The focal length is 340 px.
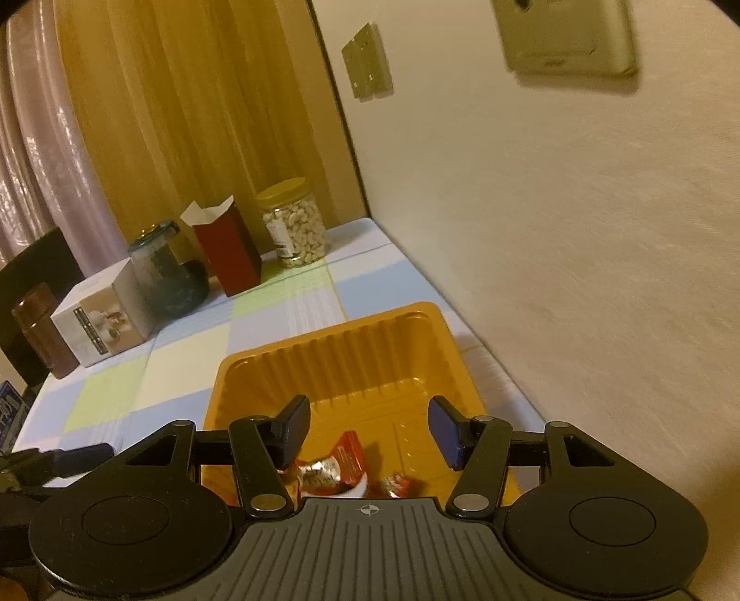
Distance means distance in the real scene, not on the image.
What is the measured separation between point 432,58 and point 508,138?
0.340 feet

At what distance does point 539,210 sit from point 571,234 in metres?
0.029

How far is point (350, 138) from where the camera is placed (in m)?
0.601

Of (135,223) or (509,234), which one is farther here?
(135,223)

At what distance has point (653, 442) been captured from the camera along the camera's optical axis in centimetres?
12.7

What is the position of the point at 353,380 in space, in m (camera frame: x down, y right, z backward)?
(0.056, -0.014, -0.324)

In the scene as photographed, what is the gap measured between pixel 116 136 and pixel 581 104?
72.0 centimetres

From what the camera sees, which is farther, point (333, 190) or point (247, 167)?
point (333, 190)

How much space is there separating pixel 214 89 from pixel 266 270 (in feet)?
1.194

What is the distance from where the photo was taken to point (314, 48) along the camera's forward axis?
0.484 metres

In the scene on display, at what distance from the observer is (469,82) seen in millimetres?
183

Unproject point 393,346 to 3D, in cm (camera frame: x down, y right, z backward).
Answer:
(2.4, 2.3, -31.2)

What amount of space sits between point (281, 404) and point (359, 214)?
1.559ft

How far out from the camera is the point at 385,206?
1.826 ft

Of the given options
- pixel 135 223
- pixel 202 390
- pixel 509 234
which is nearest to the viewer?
pixel 509 234

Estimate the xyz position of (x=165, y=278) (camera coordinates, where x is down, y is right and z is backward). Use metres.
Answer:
(-0.074, -0.351, -0.526)

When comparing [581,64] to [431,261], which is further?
[431,261]

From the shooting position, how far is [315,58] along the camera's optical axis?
496 mm

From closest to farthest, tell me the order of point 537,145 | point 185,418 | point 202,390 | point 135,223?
point 537,145 < point 185,418 < point 202,390 < point 135,223

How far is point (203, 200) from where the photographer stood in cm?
58.7

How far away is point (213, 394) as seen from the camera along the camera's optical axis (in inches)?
11.05

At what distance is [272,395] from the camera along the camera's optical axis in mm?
327

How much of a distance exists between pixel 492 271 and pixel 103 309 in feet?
1.999
